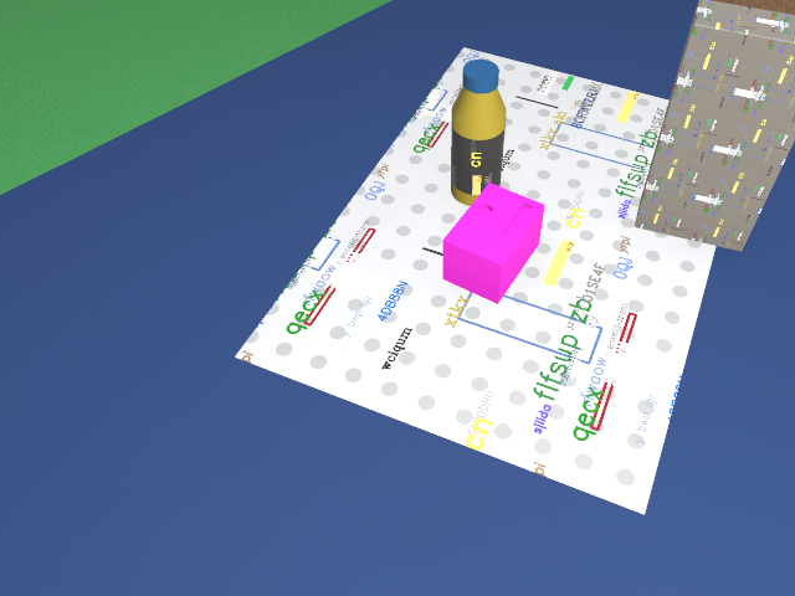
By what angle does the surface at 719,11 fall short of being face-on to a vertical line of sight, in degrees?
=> 0 degrees.
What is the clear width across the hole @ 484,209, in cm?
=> 1.3 cm.
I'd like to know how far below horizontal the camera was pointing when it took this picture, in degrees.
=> 51 degrees.
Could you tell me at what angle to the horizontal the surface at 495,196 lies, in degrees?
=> 0 degrees.
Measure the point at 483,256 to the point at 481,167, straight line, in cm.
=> 10.8 cm.
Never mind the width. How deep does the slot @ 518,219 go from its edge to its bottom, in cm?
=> 0.4 cm.
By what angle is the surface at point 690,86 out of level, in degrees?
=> 90 degrees.
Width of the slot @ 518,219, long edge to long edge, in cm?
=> 0.9 cm.
